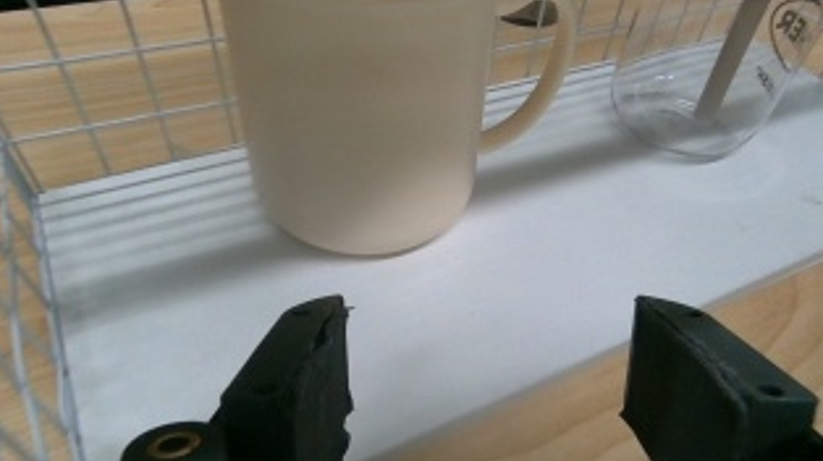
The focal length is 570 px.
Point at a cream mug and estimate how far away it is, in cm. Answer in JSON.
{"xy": [360, 64], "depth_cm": 15.0}
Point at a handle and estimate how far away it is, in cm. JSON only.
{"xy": [499, 134], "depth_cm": 21.8}
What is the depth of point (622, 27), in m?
0.37
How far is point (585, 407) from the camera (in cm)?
19.7
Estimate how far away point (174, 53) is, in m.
0.31
